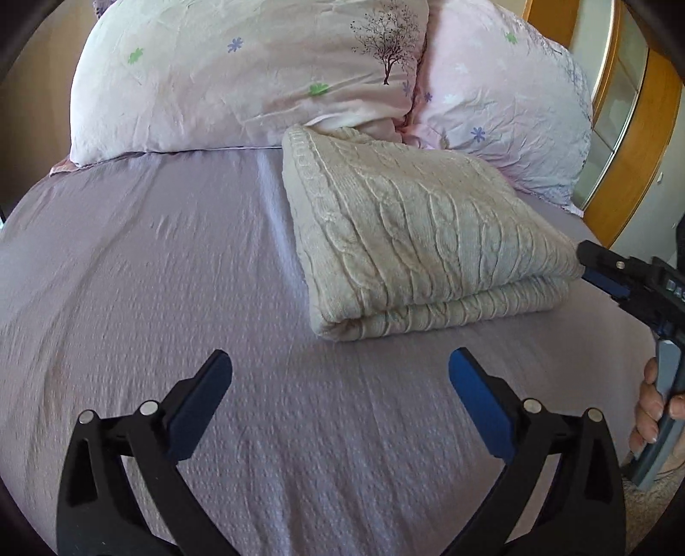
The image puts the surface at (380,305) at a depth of 117 millimetres.
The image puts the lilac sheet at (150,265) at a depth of 140 millimetres.
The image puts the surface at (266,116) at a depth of 247 millimetres.
